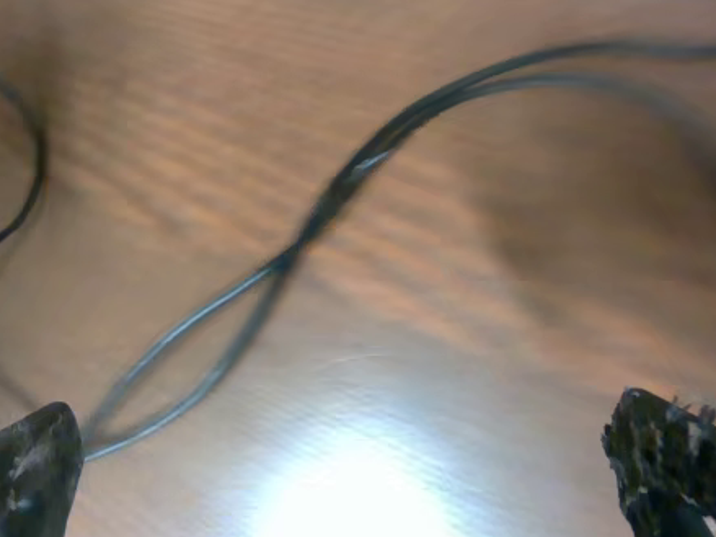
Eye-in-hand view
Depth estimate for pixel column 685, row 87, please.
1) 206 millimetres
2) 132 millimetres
1
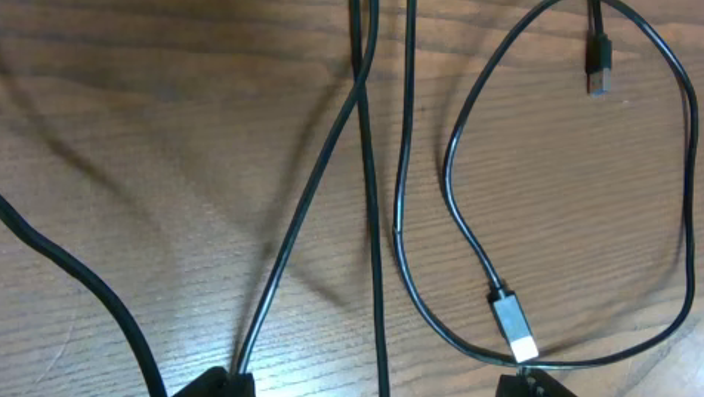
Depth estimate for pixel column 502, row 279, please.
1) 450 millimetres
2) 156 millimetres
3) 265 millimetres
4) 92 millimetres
3
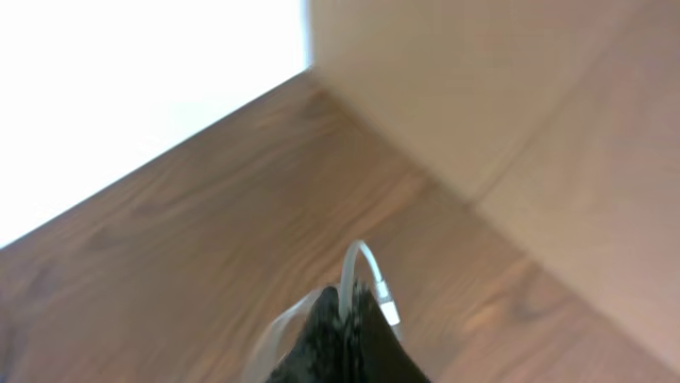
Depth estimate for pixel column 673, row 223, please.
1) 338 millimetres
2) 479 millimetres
1
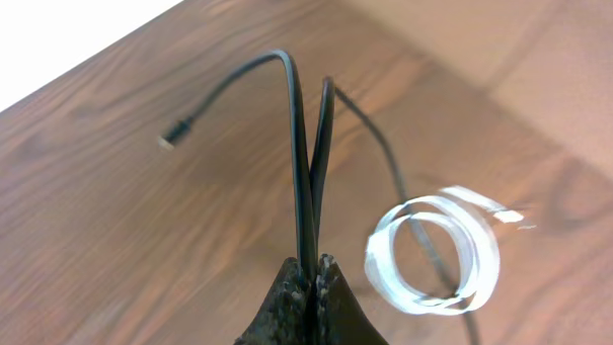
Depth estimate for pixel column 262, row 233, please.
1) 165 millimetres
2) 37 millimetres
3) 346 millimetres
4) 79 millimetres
3
